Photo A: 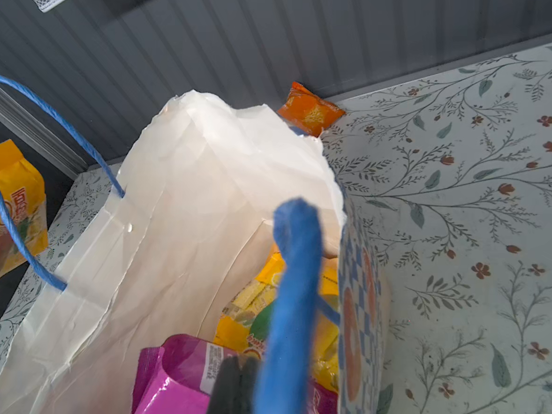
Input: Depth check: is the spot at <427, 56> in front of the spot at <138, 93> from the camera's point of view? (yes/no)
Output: Yes
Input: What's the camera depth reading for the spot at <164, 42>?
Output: 0.574 meters
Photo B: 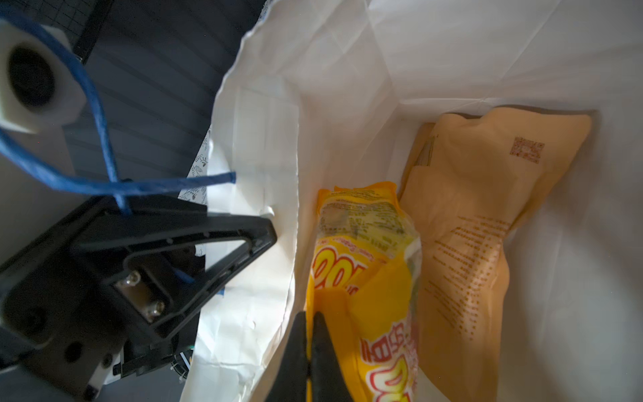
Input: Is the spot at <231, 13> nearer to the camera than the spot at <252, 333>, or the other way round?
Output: The spot at <252, 333>
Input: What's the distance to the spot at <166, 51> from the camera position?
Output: 0.492 meters
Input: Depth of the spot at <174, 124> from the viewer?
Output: 0.564 meters
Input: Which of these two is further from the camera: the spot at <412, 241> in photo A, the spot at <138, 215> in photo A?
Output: The spot at <412, 241> in photo A
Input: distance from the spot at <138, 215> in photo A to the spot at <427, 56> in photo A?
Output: 0.549 meters
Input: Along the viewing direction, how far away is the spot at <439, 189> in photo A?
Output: 0.441 meters
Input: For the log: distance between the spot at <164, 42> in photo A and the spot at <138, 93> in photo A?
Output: 0.150 meters
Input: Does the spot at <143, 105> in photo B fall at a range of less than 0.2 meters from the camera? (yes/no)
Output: No
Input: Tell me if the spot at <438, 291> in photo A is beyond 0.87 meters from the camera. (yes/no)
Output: No
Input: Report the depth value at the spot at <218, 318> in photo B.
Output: 0.140 meters
